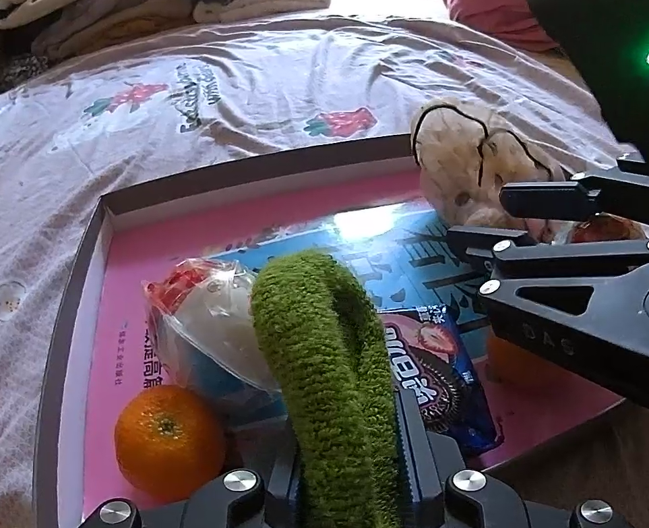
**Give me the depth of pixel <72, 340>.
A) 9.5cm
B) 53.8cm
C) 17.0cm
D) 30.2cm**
C)

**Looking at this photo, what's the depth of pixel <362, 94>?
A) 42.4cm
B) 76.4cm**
A)

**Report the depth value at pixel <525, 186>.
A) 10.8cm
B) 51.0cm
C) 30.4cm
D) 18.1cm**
D)

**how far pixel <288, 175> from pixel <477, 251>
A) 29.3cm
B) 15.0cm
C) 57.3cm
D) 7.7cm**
B)

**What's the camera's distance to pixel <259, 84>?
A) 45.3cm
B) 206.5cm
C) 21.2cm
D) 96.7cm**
A)

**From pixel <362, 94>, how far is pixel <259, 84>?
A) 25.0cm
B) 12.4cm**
B)

